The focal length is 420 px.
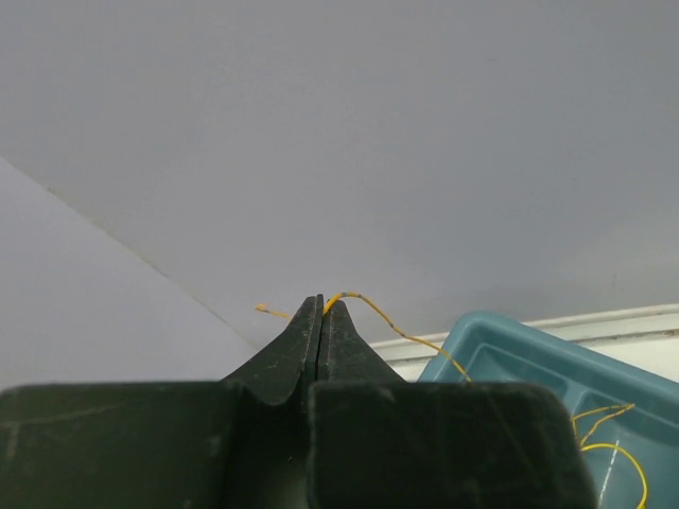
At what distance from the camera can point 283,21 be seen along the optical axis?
27.6cm

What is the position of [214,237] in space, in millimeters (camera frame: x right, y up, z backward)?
(-144, 27, -467)

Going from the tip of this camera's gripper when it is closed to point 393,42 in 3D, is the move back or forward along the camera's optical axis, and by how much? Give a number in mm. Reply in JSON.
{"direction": "forward", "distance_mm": 132}

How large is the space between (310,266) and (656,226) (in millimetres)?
360

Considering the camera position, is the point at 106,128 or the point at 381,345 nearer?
the point at 106,128

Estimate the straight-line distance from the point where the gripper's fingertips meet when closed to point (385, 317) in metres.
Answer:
0.418

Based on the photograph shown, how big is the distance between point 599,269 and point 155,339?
0.524 metres

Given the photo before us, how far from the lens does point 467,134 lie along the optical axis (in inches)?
13.16

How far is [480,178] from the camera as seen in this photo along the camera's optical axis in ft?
1.214

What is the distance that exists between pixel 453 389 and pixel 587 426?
48.9 centimetres

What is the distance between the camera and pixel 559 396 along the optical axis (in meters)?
0.443

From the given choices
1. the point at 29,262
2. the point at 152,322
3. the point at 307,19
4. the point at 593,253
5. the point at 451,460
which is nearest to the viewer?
the point at 451,460

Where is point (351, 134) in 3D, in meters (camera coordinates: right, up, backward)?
(0.008, 0.105, -0.343)

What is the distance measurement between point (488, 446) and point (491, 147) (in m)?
0.348

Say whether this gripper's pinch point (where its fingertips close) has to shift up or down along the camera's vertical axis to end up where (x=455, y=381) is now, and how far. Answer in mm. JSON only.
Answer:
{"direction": "down", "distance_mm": 124}

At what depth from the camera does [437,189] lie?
38.5 cm

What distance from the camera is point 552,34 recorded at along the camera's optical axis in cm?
26.8

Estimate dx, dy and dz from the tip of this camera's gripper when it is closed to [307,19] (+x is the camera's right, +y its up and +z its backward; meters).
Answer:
(-0.018, 0.176, -0.124)

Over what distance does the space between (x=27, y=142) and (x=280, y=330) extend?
0.391 meters

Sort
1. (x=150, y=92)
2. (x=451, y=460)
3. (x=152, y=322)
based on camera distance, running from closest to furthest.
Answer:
(x=451, y=460), (x=150, y=92), (x=152, y=322)

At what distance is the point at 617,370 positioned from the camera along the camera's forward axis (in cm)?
39.4

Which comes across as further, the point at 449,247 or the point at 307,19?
the point at 449,247

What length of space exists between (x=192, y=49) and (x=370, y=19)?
0.423 feet

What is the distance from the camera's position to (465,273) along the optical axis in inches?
19.17

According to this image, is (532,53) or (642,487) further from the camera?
(642,487)

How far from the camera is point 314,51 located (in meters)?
0.290

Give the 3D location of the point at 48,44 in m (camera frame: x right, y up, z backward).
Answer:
(-0.215, 0.158, -0.300)
